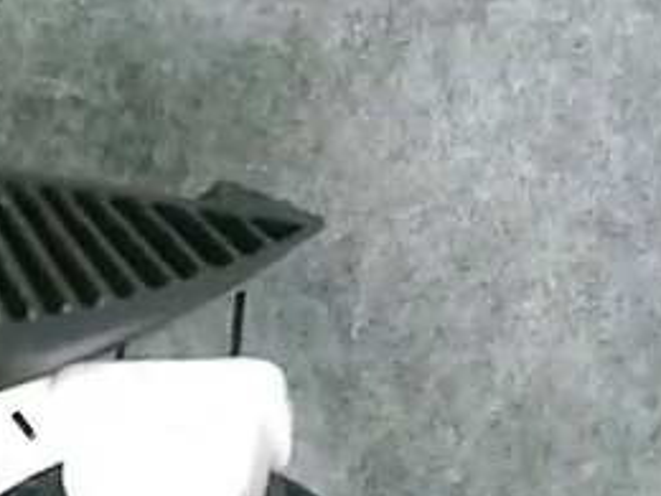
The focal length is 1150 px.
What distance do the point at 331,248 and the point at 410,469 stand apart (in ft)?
0.183

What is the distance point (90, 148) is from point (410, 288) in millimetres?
80

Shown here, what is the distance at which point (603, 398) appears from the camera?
0.287 meters

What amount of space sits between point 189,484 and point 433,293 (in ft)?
0.514

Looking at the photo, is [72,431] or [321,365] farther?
[321,365]

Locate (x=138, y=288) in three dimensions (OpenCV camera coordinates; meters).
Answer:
(-0.022, 0.005, 0.129)

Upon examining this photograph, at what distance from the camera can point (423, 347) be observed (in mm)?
273

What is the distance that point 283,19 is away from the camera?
0.259 m

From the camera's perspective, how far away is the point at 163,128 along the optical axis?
25.2cm

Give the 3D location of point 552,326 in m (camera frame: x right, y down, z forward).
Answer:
(0.052, 0.019, 0.282)

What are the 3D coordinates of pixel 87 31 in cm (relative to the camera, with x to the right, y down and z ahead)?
(-5.2, -4.6, 24.6)

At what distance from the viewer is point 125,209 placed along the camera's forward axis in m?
0.138

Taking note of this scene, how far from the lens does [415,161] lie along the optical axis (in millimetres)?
270

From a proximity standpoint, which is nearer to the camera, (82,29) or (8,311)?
(8,311)

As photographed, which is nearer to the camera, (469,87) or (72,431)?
(72,431)

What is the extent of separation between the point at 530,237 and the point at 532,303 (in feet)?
0.051

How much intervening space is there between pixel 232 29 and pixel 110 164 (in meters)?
0.040

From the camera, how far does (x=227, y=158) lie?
0.256m

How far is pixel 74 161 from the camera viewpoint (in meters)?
0.246

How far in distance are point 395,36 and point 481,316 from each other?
68mm

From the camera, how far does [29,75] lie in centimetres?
24.2
